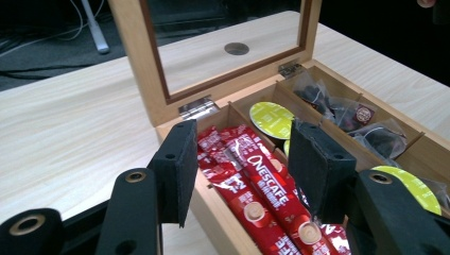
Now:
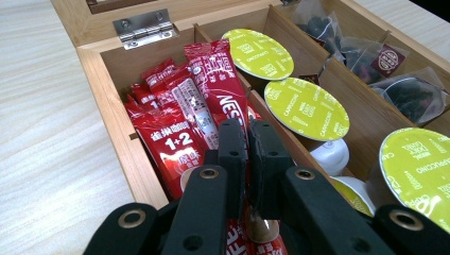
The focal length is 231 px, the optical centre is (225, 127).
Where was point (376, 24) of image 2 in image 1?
[352, 89]
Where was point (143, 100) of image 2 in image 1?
[198, 157]
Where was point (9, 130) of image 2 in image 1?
[92, 185]
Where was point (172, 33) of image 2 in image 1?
[214, 109]
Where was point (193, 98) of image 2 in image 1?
[239, 156]
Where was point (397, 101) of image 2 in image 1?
[373, 144]
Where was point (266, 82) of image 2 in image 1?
[284, 141]
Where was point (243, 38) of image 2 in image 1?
[263, 110]
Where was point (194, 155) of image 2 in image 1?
[249, 195]
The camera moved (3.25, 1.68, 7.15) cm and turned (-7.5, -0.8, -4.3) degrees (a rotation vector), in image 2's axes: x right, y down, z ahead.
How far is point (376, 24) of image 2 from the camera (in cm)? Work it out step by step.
In image 1: (352, 89)
Lens distortion: small
Corrected for the turn = (352, 89) rotated by (7.5, 0.8, 4.3) degrees = (364, 67)
Parallax in y = 67 − 24 = 43 px
Pixels from centre = 67 − 127 = -60 px
Depth = (focal length × move down − pixels from centre × move ahead) / parallax = (231 × 1.68 − (-60) × 7.15) / 43 = (388.08 − (-429)) / 43 = 817.08 / 43 = 19.0 cm
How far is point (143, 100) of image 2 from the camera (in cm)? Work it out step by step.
In image 1: (198, 157)
Lens distortion: small
Corrected for the turn = (198, 157) rotated by (7.5, 0.8, 4.3) degrees = (200, 125)
Parallax in x = 200 − 143 = 57 px
Pixels from centre = 200 − 225 = -25 px
Depth = (focal length × move right − pixels from centre × move ahead) / parallax = (231 × 3.25 − (-25) × 7.15) / 57 = (750.75 − (-178.75)) / 57 = 929.5 / 57 = 16.3 cm
